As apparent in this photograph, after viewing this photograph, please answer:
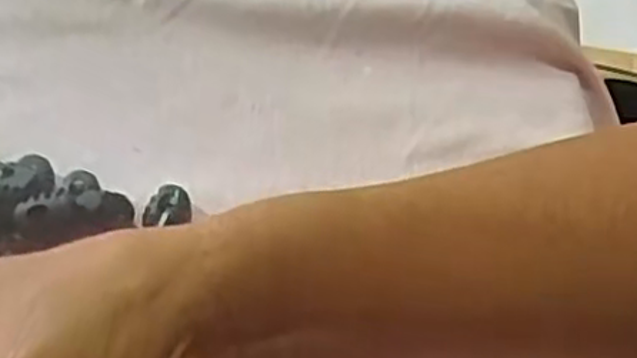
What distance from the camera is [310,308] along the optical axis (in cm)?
26.2

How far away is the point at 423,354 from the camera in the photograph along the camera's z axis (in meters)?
0.279

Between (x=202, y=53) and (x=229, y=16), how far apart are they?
2.8cm

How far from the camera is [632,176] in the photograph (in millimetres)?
296

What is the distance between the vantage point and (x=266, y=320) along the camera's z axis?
0.259 meters

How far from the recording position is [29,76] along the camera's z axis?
41.9 cm

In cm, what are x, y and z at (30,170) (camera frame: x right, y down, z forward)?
(-11.5, -0.4, 36.6)

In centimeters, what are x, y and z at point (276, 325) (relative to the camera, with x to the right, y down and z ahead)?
(-1.2, 4.2, 26.1)

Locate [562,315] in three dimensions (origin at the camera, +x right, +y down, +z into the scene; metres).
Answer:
(0.076, 0.043, 0.280)

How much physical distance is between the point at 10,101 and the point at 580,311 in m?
0.266

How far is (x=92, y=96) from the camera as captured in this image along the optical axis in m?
0.410

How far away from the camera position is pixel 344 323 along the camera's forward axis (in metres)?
0.268

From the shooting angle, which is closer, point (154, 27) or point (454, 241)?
point (454, 241)

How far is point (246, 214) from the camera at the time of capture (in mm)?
261

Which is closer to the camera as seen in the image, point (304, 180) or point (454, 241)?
point (454, 241)

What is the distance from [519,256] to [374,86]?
0.491 ft

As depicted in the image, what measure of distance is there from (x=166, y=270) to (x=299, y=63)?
0.636 feet

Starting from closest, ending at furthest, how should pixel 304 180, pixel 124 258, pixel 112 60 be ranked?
pixel 124 258
pixel 304 180
pixel 112 60

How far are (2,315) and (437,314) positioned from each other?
12.3 centimetres

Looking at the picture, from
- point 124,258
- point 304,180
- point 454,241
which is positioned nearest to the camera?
point 124,258

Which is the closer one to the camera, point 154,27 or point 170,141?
point 170,141

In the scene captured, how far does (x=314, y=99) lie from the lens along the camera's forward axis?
0.405m

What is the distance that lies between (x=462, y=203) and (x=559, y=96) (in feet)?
0.471
